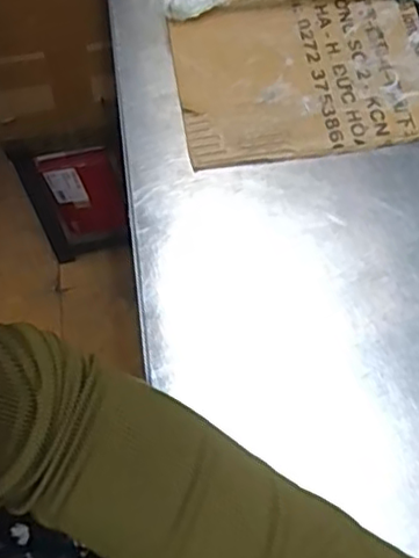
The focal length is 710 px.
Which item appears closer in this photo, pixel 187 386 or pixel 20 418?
pixel 20 418

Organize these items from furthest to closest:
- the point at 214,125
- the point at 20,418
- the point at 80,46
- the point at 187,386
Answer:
the point at 80,46 → the point at 214,125 → the point at 187,386 → the point at 20,418

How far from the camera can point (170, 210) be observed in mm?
452

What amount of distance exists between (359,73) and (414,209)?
10.4cm

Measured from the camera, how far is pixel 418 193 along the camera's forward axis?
1.487 feet

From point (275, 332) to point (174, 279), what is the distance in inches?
2.68

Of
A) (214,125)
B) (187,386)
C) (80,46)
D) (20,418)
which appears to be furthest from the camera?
(80,46)

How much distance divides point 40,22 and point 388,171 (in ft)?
1.510

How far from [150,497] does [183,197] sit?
19.8cm

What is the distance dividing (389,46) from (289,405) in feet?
0.841

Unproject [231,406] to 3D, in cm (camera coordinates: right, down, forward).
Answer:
(1.2, 7.1, 40.7)

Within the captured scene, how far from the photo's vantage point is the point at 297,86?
474 mm

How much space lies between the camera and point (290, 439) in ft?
1.314

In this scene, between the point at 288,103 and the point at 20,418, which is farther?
the point at 288,103

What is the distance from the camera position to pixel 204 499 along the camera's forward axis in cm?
32.9

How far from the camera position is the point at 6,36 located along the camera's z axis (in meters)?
0.752

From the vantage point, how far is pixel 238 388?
1.344 feet

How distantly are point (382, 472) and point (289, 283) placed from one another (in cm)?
11.5

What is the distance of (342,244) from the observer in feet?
1.445

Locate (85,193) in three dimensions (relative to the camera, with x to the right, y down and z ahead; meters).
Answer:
(-0.201, -0.140, 1.135)

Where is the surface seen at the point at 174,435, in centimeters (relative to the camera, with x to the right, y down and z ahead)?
(-1.6, 7.2, 33.7)

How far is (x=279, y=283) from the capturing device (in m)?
0.431
